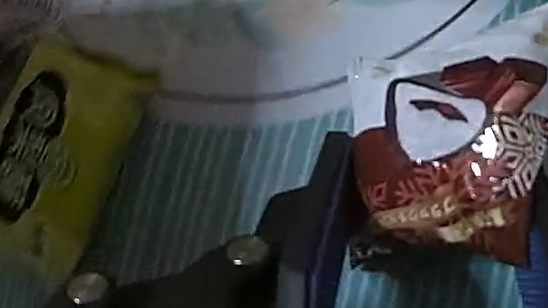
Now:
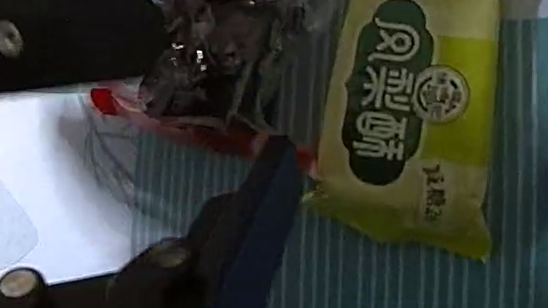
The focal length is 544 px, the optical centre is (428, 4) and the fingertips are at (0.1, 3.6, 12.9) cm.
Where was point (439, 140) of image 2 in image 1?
[48, 203]
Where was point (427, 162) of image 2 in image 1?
[36, 218]
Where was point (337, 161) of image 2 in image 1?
out of view
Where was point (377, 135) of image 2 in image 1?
[10, 181]
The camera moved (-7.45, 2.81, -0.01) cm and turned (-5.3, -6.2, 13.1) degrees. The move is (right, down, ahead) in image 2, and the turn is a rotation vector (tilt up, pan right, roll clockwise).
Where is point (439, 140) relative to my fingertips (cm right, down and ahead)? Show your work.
Same point in image 1: (48, 203)
Lens distortion: too large to triangulate
Depth: about 12.0 cm
Right of the camera = (x - centre x) * depth / focal length = (439 - 428) * 12.0 / 544 = 0.2 cm
Down from the camera = (y - centre y) * depth / focal length = (140 - 4) * 12.0 / 544 = 3.0 cm
Offset = (right, down, depth) - fingertips = (0.2, 3.0, 12.0) - (0.1, 3.6, 12.9) = (0.1, -0.6, -0.9) cm
Between the fingers? yes
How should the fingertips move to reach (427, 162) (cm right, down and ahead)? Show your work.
Same point in image 1: (36, 218)
Lens distortion: too large to triangulate
Depth: about 11.9 cm
Right of the camera = (x - centre x) * depth / focal length = (427 - 428) * 11.9 / 544 = 0.0 cm
Down from the camera = (y - centre y) * depth / focal length = (162 - 4) * 11.9 / 544 = 3.5 cm
Offset = (right, down, depth) - fingertips = (0.0, 3.5, 11.9) - (0.1, 3.6, 12.9) = (-0.1, -0.1, -1.0) cm
Between the fingers? yes
